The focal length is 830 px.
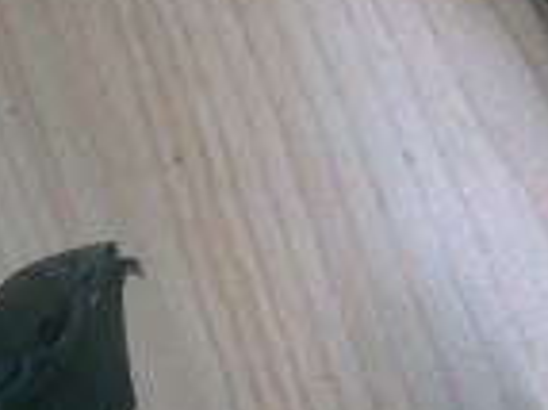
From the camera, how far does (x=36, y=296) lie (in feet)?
0.287

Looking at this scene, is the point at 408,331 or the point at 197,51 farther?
the point at 197,51

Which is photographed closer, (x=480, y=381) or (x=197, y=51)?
(x=480, y=381)

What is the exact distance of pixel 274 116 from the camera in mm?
176

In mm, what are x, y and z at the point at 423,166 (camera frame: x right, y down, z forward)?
(31, -8, 168)

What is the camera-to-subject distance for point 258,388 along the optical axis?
0.155 meters

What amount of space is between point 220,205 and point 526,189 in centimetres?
6.2

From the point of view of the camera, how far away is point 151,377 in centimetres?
15.8

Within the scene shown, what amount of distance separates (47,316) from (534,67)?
126 millimetres

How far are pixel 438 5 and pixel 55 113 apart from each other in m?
0.086

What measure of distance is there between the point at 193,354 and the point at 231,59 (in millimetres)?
65

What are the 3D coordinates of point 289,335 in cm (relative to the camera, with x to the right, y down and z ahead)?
(0.3, 2.5, 15.8)

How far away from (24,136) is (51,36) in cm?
2.5

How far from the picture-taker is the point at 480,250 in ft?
0.523

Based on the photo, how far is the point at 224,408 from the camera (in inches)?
6.06

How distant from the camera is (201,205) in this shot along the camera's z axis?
0.559ft

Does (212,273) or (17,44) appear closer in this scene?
(212,273)

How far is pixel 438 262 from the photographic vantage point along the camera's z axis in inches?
6.28

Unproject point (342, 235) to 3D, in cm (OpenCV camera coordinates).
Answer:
(1.4, 0.6, 16.4)

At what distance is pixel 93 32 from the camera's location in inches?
7.49

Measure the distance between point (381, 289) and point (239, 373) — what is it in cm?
3.1
